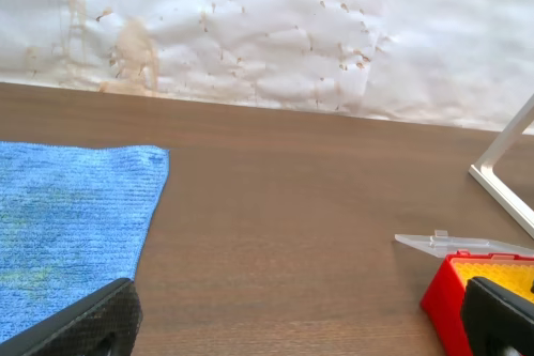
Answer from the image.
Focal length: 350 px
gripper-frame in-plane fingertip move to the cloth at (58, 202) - 24.1 cm left, then 10.1 cm down
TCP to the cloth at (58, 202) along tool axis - 20.0 cm
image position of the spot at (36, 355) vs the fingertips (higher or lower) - lower
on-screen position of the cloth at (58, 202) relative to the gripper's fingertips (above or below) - above
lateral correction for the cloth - 24.1 cm left
